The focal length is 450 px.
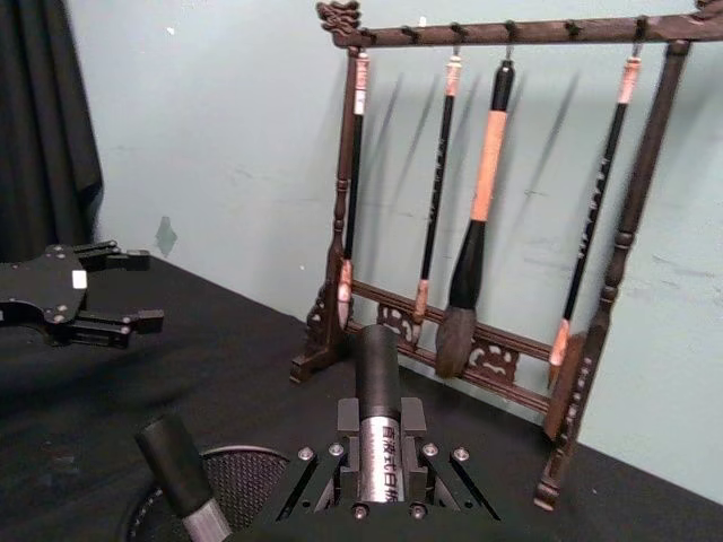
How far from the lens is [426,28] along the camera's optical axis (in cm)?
34.8

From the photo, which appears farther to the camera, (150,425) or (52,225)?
(52,225)

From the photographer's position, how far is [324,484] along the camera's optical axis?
125 millimetres

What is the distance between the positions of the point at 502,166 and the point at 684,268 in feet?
0.533

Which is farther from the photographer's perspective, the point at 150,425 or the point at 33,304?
the point at 33,304

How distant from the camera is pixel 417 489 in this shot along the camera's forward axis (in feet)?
0.447

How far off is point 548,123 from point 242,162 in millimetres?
409

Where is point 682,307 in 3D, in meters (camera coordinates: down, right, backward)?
(0.028, 0.248, -0.337)

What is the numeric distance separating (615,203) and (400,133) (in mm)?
212

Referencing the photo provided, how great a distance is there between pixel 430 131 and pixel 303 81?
0.184m

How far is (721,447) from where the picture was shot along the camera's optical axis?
33.9cm

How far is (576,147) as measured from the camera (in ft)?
1.178

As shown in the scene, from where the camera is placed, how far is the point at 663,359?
35.1 centimetres

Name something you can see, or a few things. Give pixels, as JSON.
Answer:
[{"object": "water-based marker", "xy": [380, 390]}]

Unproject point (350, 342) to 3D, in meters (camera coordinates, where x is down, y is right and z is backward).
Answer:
(0.083, -0.009, -0.517)

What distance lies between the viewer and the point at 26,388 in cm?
41.5

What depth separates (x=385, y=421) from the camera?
151 mm

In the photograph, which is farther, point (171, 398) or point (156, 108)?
point (156, 108)
